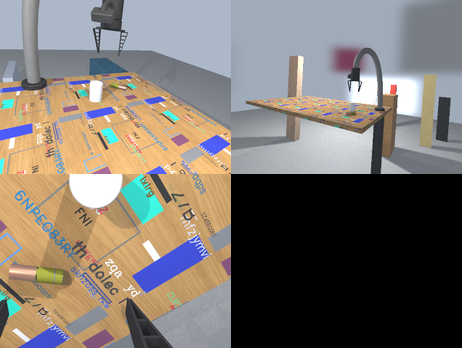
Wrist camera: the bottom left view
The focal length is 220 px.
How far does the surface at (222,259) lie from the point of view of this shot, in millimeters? roughly 332 millimeters
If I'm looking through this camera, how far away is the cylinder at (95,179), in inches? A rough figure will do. roughly 8 inches
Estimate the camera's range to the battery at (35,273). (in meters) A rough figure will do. roughly 0.28 meters
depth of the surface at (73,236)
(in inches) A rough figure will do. roughly 11 inches
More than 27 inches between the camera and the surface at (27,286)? no
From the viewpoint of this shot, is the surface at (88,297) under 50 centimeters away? yes
